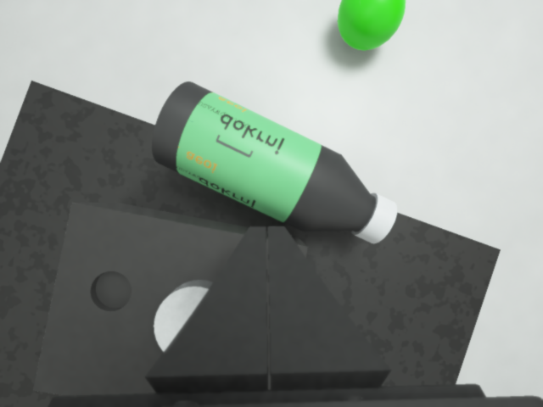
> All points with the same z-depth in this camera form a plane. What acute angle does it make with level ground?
Roughly 2 deg
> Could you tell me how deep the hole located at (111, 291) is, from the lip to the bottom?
Roughly 5 mm
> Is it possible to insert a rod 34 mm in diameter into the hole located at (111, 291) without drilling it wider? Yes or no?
No
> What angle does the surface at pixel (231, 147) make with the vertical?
Roughly 85 deg
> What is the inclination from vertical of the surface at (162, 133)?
Roughly 65 deg
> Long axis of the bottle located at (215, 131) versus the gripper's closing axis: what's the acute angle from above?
Roughly 26 deg
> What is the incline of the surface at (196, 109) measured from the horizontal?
Roughly 17 deg
